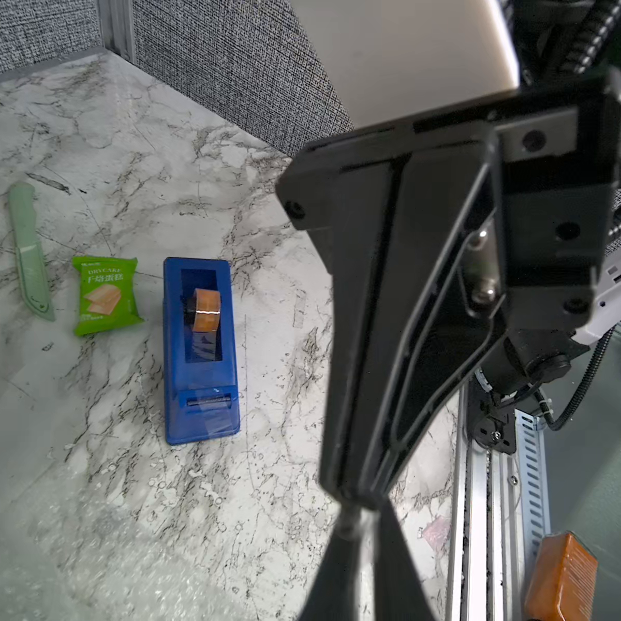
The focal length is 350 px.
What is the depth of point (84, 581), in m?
0.23
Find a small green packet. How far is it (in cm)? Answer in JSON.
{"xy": [108, 311], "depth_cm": 31.9}
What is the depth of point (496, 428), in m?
0.45
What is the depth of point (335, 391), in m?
0.08
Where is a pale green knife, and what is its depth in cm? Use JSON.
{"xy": [33, 277], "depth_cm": 31.8}
